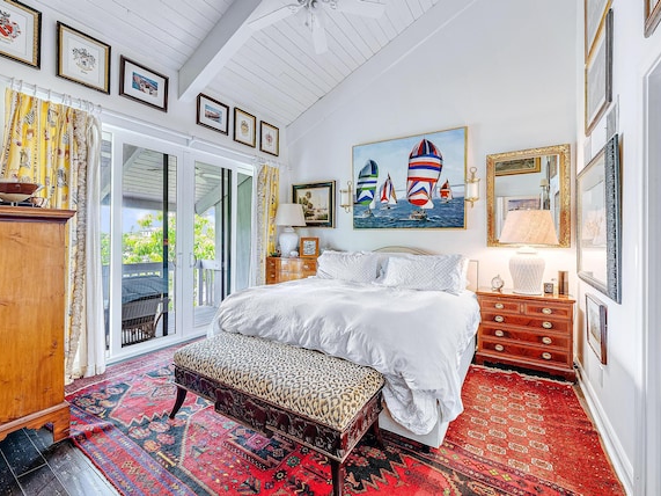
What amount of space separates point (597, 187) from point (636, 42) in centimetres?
89

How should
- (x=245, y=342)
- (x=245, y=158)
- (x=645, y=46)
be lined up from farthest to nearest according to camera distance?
(x=245, y=158), (x=245, y=342), (x=645, y=46)

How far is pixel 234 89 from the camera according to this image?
3965 millimetres

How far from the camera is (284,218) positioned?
14.7ft

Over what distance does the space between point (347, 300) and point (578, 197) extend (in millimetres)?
2331

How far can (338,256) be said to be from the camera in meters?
3.76

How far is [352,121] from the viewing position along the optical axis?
4405mm

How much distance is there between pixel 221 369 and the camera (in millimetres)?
1842

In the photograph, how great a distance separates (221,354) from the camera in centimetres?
196

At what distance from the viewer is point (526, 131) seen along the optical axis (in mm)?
3354

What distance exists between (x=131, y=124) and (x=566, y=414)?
434 cm

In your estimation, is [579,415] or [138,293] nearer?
[579,415]

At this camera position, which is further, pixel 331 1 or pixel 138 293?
pixel 138 293

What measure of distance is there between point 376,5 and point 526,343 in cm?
309

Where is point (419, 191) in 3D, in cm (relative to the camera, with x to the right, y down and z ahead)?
(106, -67, 388)

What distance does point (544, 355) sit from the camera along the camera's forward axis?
2.87m

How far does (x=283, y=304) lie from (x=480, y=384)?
71.6 inches

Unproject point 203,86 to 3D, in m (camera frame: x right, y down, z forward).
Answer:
(-1.37, -1.74, 3.45)

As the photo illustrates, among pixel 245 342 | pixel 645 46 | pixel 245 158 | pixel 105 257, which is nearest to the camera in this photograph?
pixel 645 46

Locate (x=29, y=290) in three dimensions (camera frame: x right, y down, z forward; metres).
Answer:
(-1.70, 0.24, 1.79)

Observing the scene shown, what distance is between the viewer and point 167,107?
11.2ft

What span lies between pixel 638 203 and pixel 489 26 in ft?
9.85
